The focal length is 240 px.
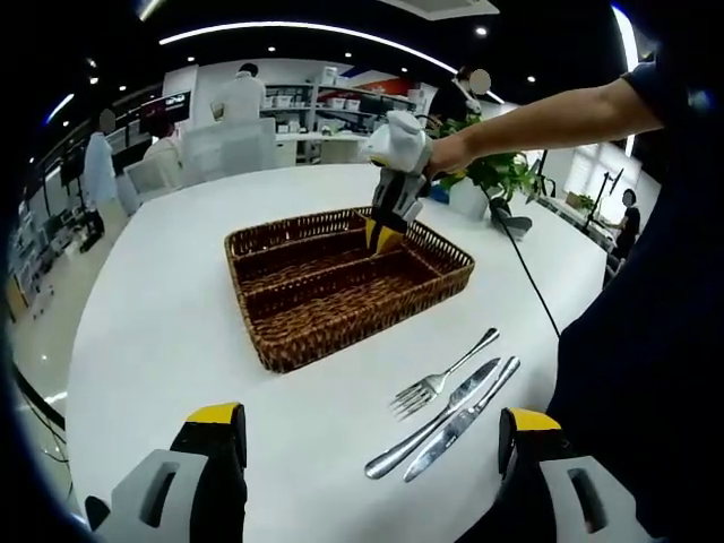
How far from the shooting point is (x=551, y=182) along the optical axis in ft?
9.186

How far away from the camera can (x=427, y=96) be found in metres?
3.577

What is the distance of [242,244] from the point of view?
0.355m

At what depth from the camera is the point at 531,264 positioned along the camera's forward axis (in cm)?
53.9

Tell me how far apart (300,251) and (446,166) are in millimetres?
247

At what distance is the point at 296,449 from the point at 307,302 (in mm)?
186

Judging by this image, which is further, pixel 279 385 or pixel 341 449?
pixel 279 385

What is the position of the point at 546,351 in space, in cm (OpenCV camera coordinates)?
(28.4, 9.9, 31.1)

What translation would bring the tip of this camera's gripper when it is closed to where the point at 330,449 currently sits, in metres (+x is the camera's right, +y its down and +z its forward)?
(-0.037, 0.093, 0.055)

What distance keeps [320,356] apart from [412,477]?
0.160 metres

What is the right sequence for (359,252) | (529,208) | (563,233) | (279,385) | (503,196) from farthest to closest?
(529,208) → (563,233) → (503,196) → (359,252) → (279,385)

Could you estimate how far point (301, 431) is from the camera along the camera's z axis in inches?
7.36

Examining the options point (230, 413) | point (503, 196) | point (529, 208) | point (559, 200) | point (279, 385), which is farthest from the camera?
point (559, 200)

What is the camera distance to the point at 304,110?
317.6 centimetres

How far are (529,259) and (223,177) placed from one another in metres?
1.185

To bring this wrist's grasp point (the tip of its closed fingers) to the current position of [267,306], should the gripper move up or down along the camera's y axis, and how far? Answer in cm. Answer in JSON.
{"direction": "up", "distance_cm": 3.3}

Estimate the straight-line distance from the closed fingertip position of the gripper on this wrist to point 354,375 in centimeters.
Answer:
12.8

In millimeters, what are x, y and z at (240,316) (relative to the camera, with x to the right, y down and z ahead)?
(-177, 33, 277)

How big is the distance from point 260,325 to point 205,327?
0.082 meters

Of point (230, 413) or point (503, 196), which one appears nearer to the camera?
point (230, 413)

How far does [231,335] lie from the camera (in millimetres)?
251

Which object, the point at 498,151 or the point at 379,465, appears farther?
the point at 498,151

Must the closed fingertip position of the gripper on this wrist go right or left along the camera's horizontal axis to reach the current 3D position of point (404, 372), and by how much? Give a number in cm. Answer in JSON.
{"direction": "right", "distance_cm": 3.6}

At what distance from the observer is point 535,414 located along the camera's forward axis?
8.3cm

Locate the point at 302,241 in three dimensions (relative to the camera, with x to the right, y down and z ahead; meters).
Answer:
(-0.110, -0.076, 0.347)

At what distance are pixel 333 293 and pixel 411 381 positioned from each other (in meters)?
0.158

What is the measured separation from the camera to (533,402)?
0.782 ft
